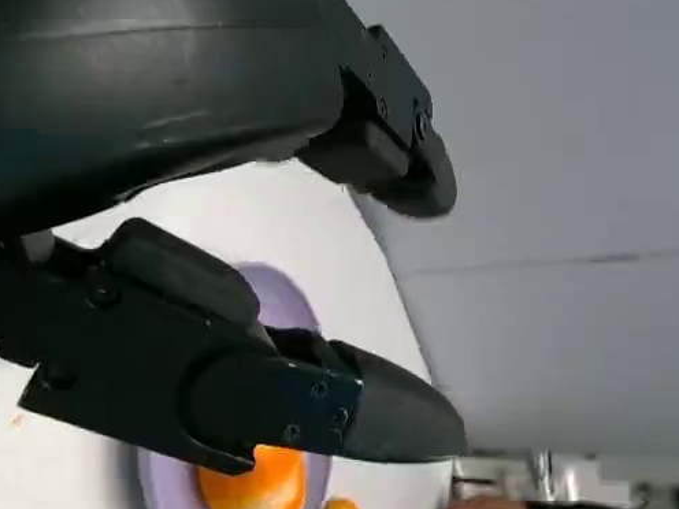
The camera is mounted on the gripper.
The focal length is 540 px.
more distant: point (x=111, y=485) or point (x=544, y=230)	point (x=544, y=230)
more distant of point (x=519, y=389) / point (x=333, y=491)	point (x=519, y=389)
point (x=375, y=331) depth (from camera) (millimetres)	556
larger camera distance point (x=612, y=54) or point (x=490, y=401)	point (x=490, y=401)
